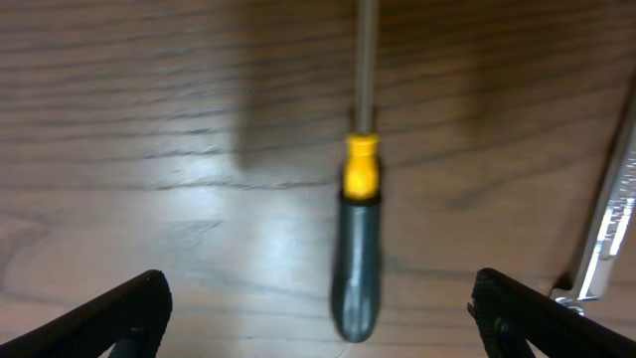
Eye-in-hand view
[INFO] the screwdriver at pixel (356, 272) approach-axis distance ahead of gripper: 1.3 in
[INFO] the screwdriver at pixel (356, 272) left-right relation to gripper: right
